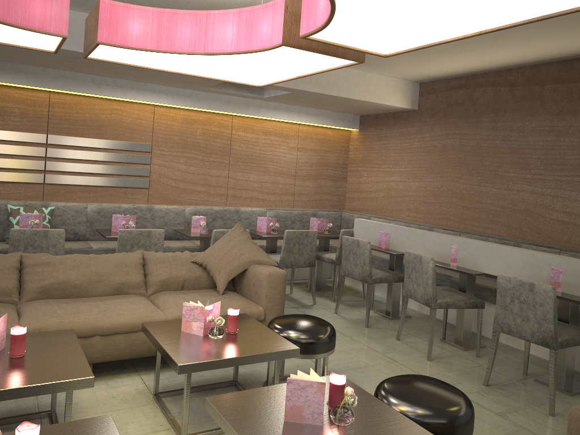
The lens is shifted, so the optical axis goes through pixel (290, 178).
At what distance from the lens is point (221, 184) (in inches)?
241

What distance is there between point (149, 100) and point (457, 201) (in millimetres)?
3513

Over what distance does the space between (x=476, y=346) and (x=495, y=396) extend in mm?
722

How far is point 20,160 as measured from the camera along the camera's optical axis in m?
5.00

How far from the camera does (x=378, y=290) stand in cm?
567

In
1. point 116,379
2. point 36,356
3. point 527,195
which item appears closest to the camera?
point 36,356

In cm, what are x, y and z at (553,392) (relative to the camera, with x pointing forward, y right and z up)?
(297, 156, -127)

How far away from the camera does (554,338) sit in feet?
9.78

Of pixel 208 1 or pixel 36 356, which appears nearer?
pixel 36 356

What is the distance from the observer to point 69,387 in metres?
2.06

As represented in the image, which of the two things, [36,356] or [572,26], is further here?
[572,26]

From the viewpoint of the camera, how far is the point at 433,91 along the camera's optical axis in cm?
578

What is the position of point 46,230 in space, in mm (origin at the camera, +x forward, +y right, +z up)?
(3812, -1856, -397)

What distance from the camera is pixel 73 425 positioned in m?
1.71

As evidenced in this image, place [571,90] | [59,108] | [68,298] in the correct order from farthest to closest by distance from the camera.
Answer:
[59,108]
[571,90]
[68,298]

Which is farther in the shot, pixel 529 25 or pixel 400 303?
pixel 400 303

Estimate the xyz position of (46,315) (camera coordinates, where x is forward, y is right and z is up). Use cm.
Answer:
(289, -140, -79)

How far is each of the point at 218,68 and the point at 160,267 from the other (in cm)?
155

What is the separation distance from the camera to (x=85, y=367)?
2.18 metres

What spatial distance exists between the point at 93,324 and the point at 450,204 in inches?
154

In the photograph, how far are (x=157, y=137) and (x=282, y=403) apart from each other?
4.23m

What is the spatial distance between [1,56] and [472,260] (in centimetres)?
446

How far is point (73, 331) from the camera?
2.63m
